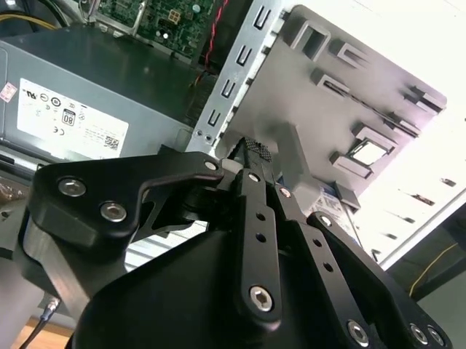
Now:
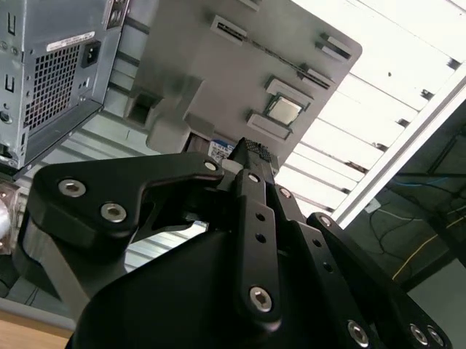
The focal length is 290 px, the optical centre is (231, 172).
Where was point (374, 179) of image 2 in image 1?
[439, 211]
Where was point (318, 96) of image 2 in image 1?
[402, 142]
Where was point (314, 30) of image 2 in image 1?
[406, 84]
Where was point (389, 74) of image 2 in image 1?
[465, 120]
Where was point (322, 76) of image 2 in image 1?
[412, 127]
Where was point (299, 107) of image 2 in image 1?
[384, 151]
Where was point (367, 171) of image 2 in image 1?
[433, 203]
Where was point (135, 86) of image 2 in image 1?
[228, 130]
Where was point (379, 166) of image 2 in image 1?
[446, 199]
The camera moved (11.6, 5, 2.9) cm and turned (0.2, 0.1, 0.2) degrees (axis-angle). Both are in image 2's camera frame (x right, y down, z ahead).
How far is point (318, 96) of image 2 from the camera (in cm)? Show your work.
In image 1: (402, 142)
Lens distortion: small
Corrected for the turn = (402, 142) rotated by (-0.2, -0.1, -0.2) degrees = (401, 142)
Shift in x = 401 − 318 = 83 px
Pixels from centre = 401 − 231 = 170 px
Depth = (focal length × move right − pixels from centre × move ahead) ÷ shift = (290 × 11.6 − 170 × 2.9) ÷ 83 = (3364 − 493) ÷ 83 = 2871 ÷ 83 = 34.6 cm
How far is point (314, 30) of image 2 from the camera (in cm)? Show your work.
In image 1: (406, 84)
Lens distortion: small
Corrected for the turn = (406, 84) rotated by (-0.2, -0.1, -0.2) degrees = (405, 85)
Shift in x = 405 − 314 = 91 px
Pixels from centre = 405 − 231 = 174 px
Depth = (focal length × move right − pixels from centre × move ahead) ÷ shift = (290 × 11.6 − 174 × 2.9) ÷ 91 = (3364 − 504.6) ÷ 91 = 2859.4 ÷ 91 = 31.4 cm
